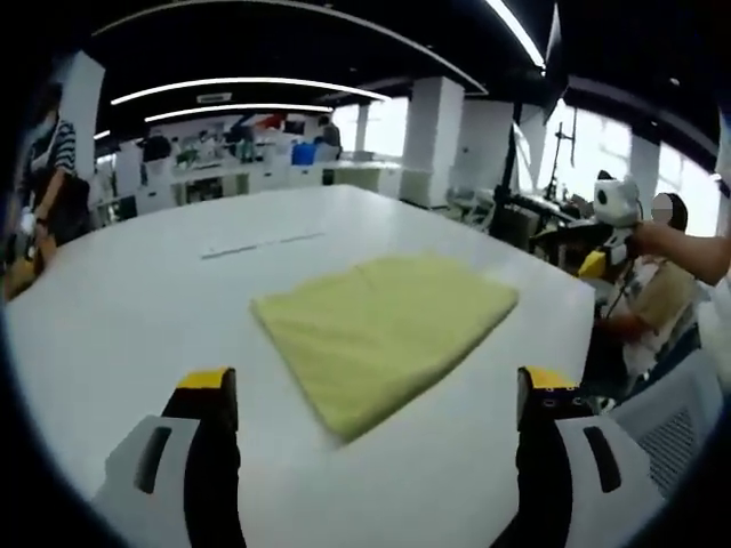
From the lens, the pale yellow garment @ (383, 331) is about 275 mm away.
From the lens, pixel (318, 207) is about 762 mm away.
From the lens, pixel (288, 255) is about 435 mm away.
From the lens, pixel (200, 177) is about 1737 mm away.
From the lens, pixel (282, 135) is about 2174 mm away.
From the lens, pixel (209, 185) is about 3709 mm away.
